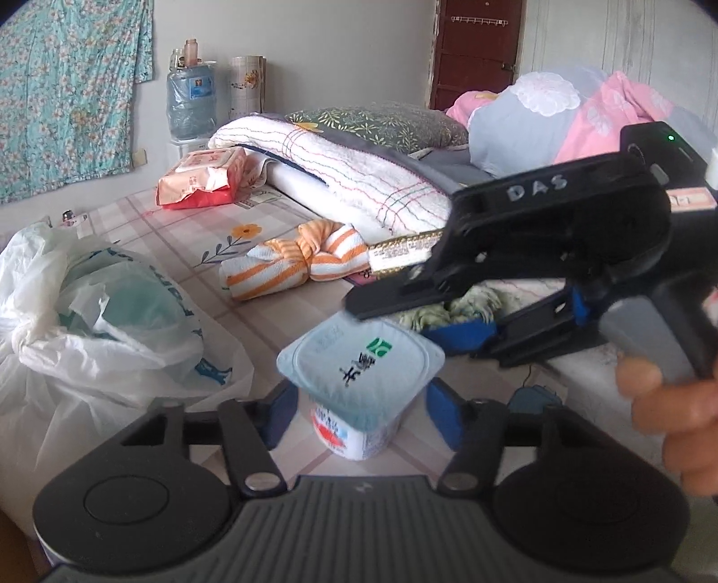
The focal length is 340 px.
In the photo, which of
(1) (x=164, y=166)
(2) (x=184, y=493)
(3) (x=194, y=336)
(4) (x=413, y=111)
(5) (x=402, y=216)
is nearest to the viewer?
(2) (x=184, y=493)

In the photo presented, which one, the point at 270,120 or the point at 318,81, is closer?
the point at 270,120

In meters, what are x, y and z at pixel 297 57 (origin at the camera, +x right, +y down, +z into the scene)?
(-0.389, -1.456, 1.582)

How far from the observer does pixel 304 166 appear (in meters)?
0.426

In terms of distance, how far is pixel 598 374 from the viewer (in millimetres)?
204

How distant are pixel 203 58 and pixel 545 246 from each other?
6.230 feet

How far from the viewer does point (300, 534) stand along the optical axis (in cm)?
4.5

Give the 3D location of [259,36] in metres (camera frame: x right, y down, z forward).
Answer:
(-0.575, -1.468, 1.357)

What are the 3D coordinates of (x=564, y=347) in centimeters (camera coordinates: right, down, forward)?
(12.4, 2.8, 17.9)

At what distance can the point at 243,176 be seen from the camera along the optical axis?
453 millimetres

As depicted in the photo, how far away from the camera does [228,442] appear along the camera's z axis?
0.072m

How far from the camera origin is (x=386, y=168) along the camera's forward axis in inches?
14.63

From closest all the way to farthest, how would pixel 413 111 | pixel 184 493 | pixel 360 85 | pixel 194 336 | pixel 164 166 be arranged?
pixel 184 493
pixel 194 336
pixel 413 111
pixel 164 166
pixel 360 85

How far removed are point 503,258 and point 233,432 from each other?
0.110m

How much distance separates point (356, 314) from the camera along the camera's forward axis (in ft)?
0.520

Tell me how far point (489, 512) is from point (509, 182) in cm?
10.2

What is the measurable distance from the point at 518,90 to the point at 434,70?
8.301 ft

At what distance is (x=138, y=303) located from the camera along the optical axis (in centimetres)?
14.9

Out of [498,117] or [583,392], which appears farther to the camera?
[498,117]

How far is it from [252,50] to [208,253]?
5.826ft

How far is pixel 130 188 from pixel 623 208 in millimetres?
1916

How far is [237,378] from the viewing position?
7.33 inches

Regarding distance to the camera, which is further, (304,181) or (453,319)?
(304,181)
